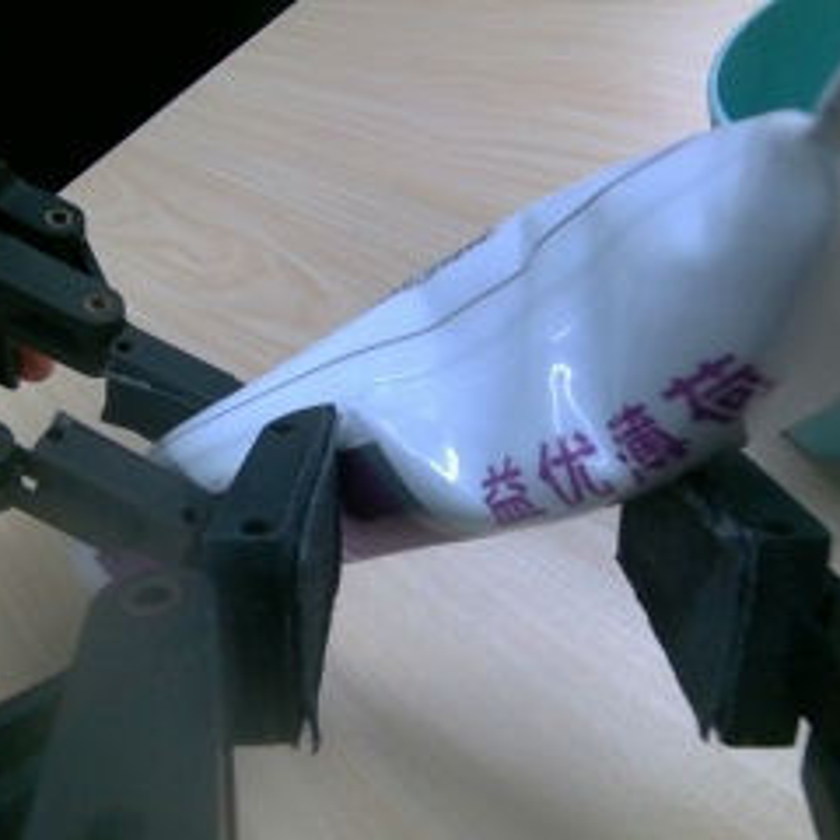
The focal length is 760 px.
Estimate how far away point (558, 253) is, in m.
0.075
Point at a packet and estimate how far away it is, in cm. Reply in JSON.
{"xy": [701, 288], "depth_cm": 6.2}
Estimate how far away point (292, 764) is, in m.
0.208
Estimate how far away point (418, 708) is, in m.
0.205
